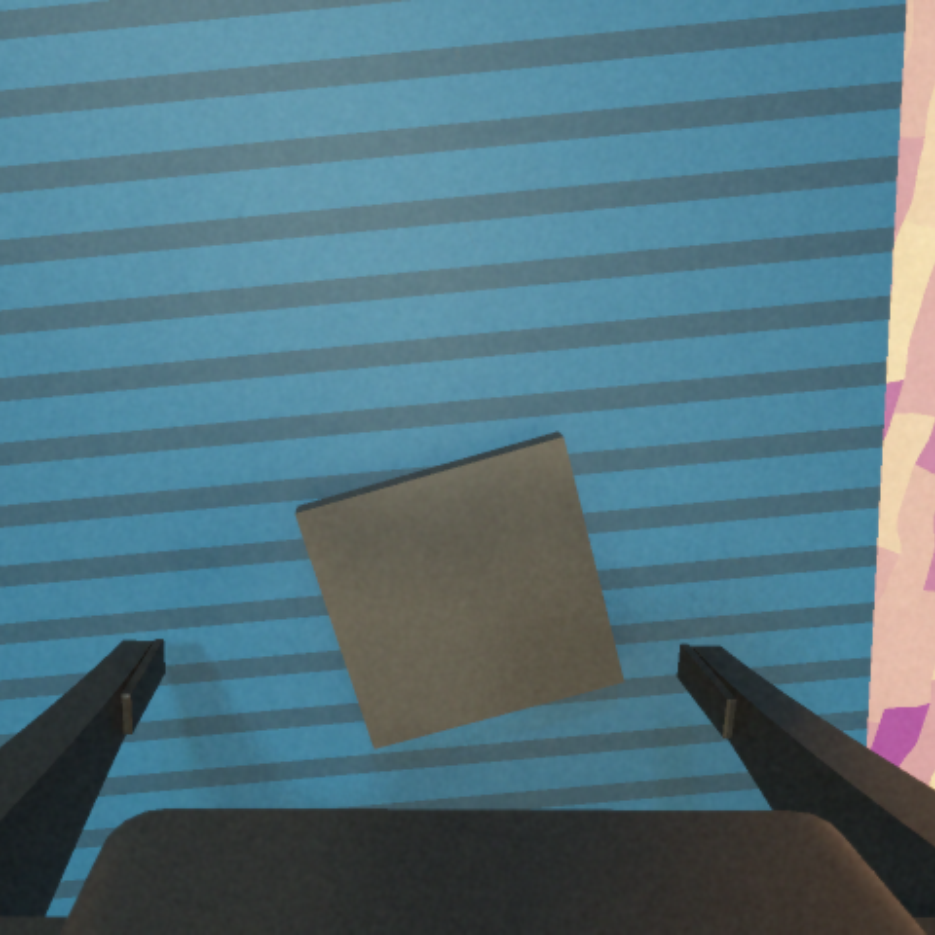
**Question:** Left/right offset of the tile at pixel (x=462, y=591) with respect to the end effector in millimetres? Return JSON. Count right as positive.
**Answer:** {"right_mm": 8}

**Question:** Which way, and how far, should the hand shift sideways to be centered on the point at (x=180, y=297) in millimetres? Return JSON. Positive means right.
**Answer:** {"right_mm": -45}

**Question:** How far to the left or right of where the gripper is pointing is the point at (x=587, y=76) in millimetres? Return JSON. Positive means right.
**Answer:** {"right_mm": 29}

